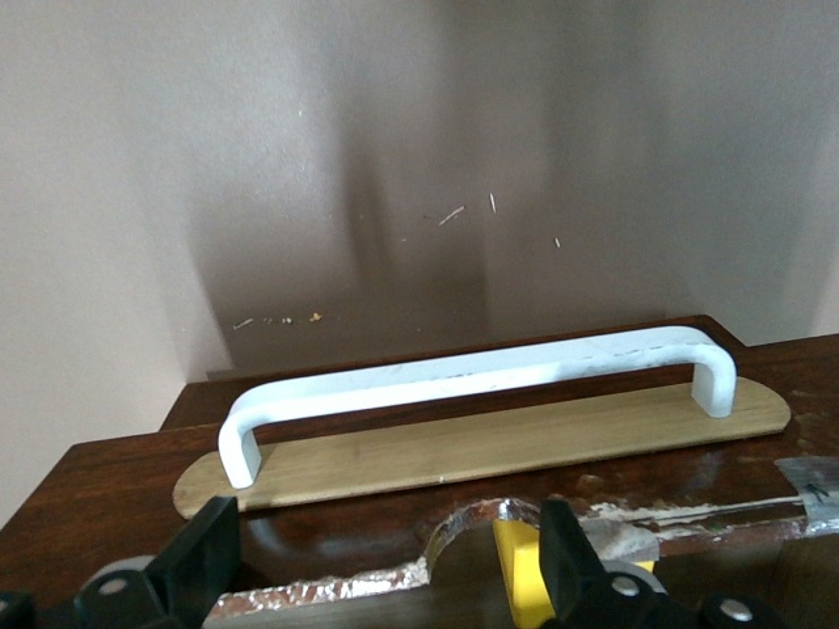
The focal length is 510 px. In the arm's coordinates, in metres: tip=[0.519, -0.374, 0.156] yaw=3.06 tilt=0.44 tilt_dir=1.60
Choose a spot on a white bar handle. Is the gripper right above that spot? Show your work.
White bar handle: pixel (479, 383)
Spot straight below the gripper: (391, 511)
Offset right in the image ≈ 0.030 m
Offset up in the image ≈ 0.037 m
Image right, in the arm's axes = (cos(yaw), sin(yaw)) = (cos(3.06), sin(3.06)) = (-0.997, 0.082)
Image up, in the arm's axes = (-sin(yaw), cos(yaw)) = (-0.082, -0.997)
Move = offset right × image right + offset up × image up = 0.030 × (-0.997, 0.082) + 0.037 × (-0.082, -0.997) = (-0.033, -0.034) m
Target = tip + move = (0.519, -0.374) + (-0.033, -0.034) = (0.486, -0.408) m
Distance to move = √((-0.033)² + (-0.034)²) = 0.047 m
Lined up (within 0.02 m)? 0.047 ≥ 0.02, so no
